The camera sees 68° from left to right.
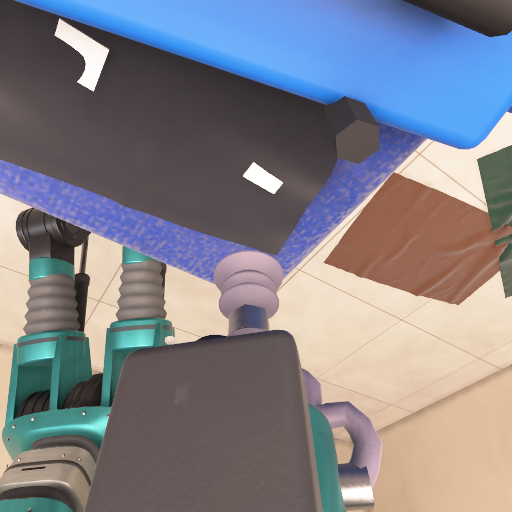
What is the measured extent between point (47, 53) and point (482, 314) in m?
1.944

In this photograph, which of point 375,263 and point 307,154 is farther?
point 375,263

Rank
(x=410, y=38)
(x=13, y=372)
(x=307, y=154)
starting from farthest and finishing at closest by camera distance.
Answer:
(x=13, y=372) → (x=307, y=154) → (x=410, y=38)

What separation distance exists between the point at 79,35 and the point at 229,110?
0.264ft

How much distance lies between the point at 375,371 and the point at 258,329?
2.119 metres

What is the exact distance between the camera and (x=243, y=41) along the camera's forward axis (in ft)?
0.401

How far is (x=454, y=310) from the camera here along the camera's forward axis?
169.8 cm

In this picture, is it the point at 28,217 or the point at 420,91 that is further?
the point at 28,217

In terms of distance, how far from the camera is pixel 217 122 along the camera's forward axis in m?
0.215

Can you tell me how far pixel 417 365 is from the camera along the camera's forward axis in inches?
78.98

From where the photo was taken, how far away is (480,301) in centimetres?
166.0

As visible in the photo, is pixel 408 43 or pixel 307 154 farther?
pixel 307 154

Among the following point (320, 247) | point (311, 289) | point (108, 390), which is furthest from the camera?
point (311, 289)

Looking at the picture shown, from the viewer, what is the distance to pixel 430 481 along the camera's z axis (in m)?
2.129

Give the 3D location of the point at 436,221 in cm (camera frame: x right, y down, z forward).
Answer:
(64.4, -12.3, 135.1)

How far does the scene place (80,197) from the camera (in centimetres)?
25.1

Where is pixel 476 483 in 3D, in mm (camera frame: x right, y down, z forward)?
(1126, 1161, 1933)

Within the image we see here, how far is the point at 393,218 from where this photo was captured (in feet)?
4.385

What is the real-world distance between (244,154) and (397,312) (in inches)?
64.34

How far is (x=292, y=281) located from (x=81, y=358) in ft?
3.148

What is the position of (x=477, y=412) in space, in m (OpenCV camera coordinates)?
(1.209, 0.854, 2.067)

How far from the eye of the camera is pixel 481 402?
6.793ft

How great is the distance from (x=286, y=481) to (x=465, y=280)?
1.739 m
